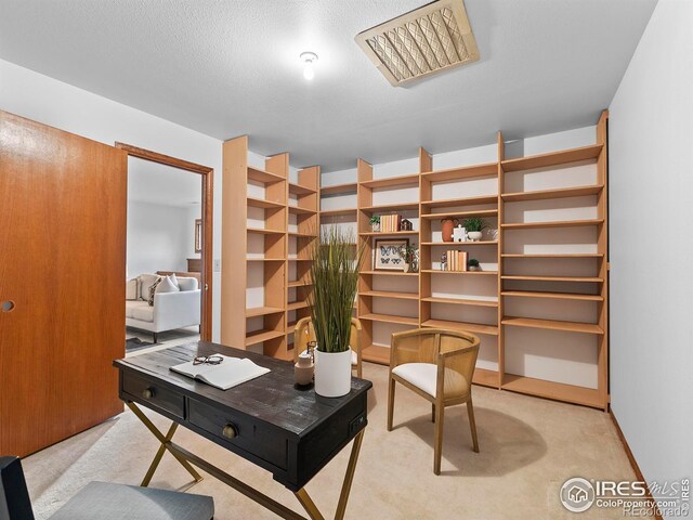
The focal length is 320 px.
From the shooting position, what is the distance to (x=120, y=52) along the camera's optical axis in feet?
6.41

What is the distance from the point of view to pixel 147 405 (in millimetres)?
1449

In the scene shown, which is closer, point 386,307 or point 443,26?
point 443,26

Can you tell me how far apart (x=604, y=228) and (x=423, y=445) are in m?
2.26

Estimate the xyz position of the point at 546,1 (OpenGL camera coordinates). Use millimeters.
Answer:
(982, 1270, -1562)

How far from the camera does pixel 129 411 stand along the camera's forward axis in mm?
2633

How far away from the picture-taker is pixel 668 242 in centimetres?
145

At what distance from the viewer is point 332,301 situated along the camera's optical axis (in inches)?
46.6

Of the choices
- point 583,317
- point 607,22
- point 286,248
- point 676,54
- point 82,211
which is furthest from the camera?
point 286,248

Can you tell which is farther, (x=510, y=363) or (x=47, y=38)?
(x=510, y=363)

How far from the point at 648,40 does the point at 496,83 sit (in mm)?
788

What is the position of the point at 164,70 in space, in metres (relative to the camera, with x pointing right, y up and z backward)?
(-1.23, 1.27, -2.14)

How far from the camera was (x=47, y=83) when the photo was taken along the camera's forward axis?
222cm

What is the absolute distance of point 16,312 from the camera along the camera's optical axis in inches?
77.0

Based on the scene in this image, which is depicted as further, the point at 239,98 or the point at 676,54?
the point at 239,98

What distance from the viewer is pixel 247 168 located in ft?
10.7

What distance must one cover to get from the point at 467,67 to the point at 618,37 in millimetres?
796

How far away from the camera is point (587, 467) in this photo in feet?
6.39

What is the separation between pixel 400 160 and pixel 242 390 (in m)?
3.49

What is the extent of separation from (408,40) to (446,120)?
1.18 meters

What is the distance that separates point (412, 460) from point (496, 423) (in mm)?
861

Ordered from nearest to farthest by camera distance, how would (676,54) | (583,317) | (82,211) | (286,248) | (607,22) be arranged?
1. (676,54)
2. (607,22)
3. (82,211)
4. (583,317)
5. (286,248)

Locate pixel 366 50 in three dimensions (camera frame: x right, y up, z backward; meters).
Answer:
(0.12, 1.25, -1.90)
